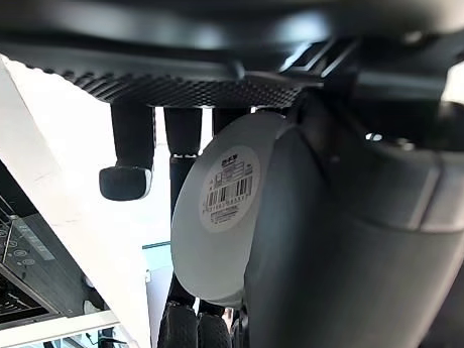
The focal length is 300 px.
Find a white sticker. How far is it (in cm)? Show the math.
Pixel: (229, 192)
Endpoints: (210, 231), (248, 147)
Size in the image = sqrt((248 - 210)^2 + (231 - 147)^2) = 92 px
Real size ≈ 2.8 cm
Depth = focal length * real size / size in the image = 300 * 2.8 / 92 = 9.1 cm
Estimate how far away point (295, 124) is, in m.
0.05
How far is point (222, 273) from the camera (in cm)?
8.5
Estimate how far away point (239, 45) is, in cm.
4.6
